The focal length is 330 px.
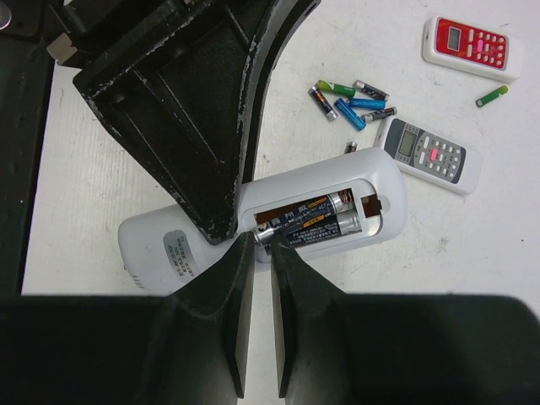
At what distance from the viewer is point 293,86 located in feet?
1.189

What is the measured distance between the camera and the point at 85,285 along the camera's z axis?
314 millimetres

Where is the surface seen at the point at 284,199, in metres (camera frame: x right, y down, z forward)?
(0.007, -0.001, 0.147)

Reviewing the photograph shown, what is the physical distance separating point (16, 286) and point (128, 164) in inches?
5.91

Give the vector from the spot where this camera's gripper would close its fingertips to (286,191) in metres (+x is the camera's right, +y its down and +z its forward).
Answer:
(0.011, -0.023, -0.002)

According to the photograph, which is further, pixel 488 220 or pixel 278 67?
pixel 488 220

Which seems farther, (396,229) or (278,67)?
(278,67)

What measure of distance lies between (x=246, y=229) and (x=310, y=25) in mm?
306

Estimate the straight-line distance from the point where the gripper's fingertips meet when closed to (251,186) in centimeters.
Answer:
2.6

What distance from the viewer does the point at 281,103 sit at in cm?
35.9

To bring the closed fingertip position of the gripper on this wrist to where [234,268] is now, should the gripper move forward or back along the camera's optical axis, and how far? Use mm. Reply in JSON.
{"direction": "back", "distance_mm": 49}

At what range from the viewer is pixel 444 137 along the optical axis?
0.379 metres

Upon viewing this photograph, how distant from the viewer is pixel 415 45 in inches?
15.53

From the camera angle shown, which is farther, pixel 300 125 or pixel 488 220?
pixel 488 220

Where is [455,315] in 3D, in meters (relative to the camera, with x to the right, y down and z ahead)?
(0.019, 0.011, 0.033)

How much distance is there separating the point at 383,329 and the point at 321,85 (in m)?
0.359

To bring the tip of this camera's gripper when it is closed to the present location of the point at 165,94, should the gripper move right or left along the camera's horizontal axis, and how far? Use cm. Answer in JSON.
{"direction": "left", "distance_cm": 3.7}

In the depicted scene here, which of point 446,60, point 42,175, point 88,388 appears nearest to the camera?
point 88,388

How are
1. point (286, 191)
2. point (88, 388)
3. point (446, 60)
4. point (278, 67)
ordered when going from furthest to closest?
point (446, 60), point (278, 67), point (286, 191), point (88, 388)

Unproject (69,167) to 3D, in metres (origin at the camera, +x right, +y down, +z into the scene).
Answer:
(-0.190, -0.032, 0.315)

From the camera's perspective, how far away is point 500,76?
1.326 feet

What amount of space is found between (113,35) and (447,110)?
39.6 centimetres

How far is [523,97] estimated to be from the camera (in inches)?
16.64

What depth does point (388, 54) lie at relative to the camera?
1.269 feet

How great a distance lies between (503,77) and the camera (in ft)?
1.325

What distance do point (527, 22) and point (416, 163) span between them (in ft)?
0.859
